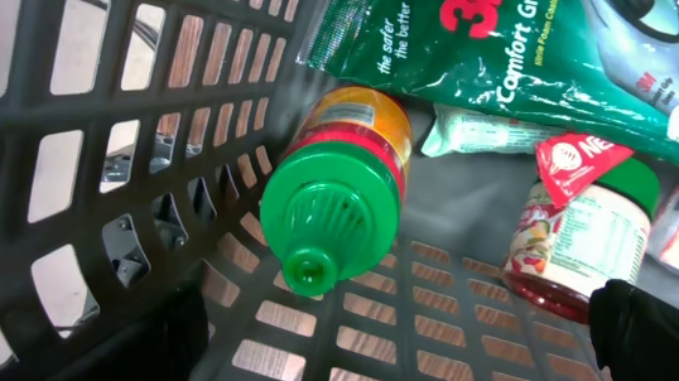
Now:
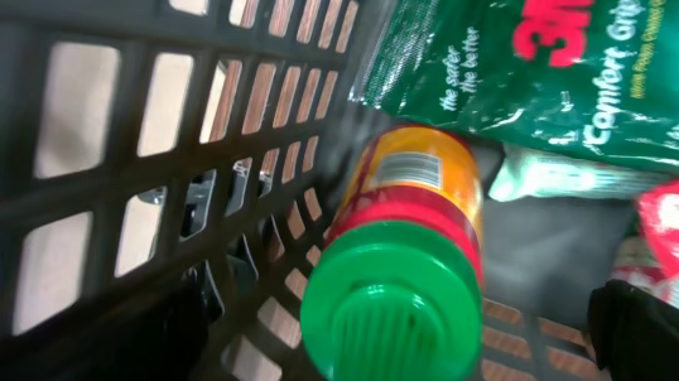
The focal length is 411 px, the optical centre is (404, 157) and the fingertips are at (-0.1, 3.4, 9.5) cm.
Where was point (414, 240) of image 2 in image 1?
[349, 152]
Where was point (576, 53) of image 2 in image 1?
[491, 27]
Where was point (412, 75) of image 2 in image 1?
[352, 42]
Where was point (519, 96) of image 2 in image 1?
[444, 62]
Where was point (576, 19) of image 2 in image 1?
out of view
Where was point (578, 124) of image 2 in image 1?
[491, 85]
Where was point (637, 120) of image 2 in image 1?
[538, 83]
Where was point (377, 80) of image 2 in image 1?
[322, 45]
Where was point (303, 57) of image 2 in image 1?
[255, 22]
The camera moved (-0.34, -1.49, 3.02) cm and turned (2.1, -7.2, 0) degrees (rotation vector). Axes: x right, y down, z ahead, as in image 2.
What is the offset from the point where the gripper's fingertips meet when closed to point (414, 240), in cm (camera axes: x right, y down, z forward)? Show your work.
Match in image 1: (349, 152)
Lens distortion: small
With the camera's turn undone = (349, 152) rotated by (-2.1, 7.2, 0) degrees = (401, 167)
Disparity in y = 167 - 240 = -73 px
Pixels from centre = 167 - 157 = 10 px
Depth = (focal length × move down - pixels from centre × move ahead) / disparity = (411 × (-1.49) - 10 × 3.02) / (-73) = (-612.39 - 30.2) / (-73) = -642.59 / (-73) = 8.8 cm
Right of the camera = (x - centre x) × depth / focal length = (414 - 404) × 8.8 / 411 = 0.2 cm
Down from the camera = (y - centre y) × depth / focal length = (240 - 157) × 8.8 / 411 = 1.8 cm
Offset = (right, down, depth) - fingertips = (0.2, 1.8, 8.8) - (-0.1, 3.4, 9.5) = (0.3, -1.6, -0.7) cm
Would the fingertips close on that exact spot? maybe
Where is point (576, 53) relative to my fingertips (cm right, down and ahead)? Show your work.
Match in image 1: (491, 27)
Lens distortion: small
With the camera's turn undone = (491, 27) rotated by (-2.1, 7.2, 0) degrees = (545, 39)
Disparity in x = 545 - 576 = -31 px
Pixels from centre = 545 - 404 = 141 px
Depth = (focal length × move right - pixels from centre × move ahead) / disparity = (411 × (-0.34) - 141 × 3.02) / (-31) = (-139.74 - 425.82) / (-31) = -565.56 / (-31) = 18.2 cm
Right of the camera = (x - centre x) × depth / focal length = (576 - 404) × 18.2 / 411 = 7.6 cm
Down from the camera = (y - centre y) × depth / focal length = (53 - 157) × 18.2 / 411 = -4.6 cm
Offset = (right, down, depth) - fingertips = (7.6, -4.6, 18.2) - (-0.1, 3.4, 9.5) = (7.7, -8.0, 8.7) cm
Would the fingertips close on that exact spot? no
